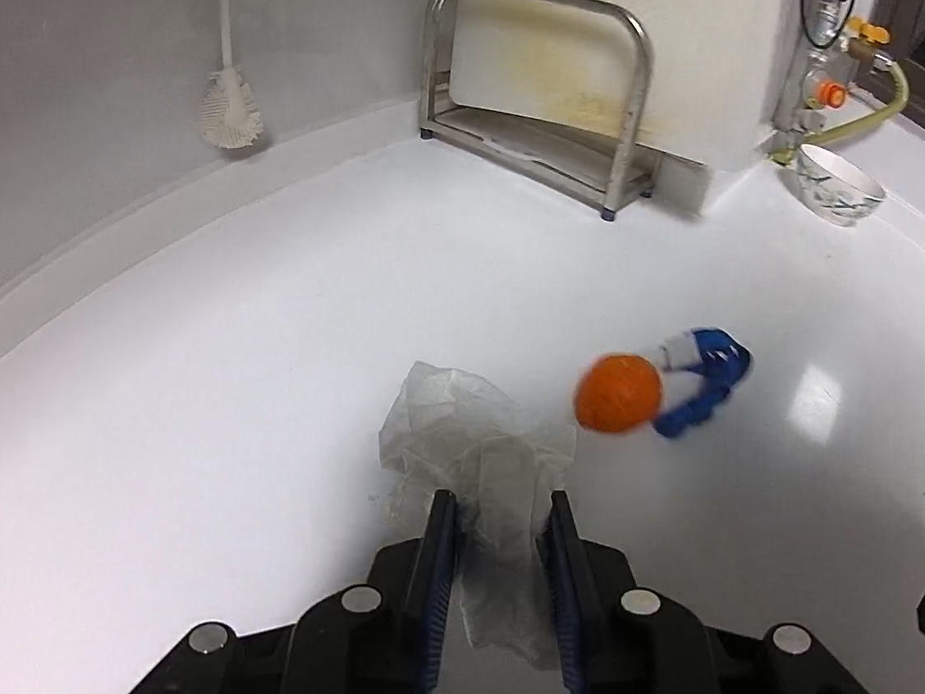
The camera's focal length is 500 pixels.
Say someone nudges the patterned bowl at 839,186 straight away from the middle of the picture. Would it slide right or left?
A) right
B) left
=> A) right
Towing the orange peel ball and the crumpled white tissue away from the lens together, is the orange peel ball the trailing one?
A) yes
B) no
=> B) no
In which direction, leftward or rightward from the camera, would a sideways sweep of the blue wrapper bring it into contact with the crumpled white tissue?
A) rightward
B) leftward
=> B) leftward
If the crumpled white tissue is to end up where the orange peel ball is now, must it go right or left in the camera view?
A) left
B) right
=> B) right
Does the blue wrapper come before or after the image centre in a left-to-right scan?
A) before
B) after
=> B) after
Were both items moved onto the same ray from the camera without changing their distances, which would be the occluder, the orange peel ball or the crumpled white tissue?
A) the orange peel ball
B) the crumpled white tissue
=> B) the crumpled white tissue
